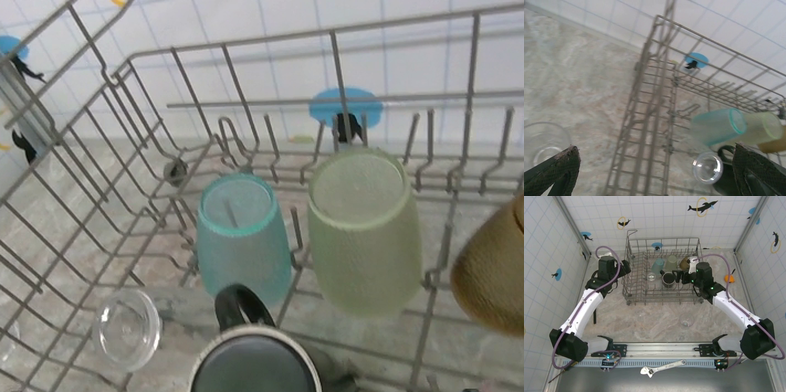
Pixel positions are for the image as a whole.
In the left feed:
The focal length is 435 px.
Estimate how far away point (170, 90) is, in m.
0.615
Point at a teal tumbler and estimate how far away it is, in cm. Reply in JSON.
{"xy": [243, 240], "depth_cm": 28.6}
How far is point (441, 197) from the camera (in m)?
0.416
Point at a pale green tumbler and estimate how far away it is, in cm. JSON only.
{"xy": [364, 229], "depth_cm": 23.7}
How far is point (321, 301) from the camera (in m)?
0.391
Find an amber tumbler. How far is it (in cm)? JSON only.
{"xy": [522, 256], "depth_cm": 21.6}
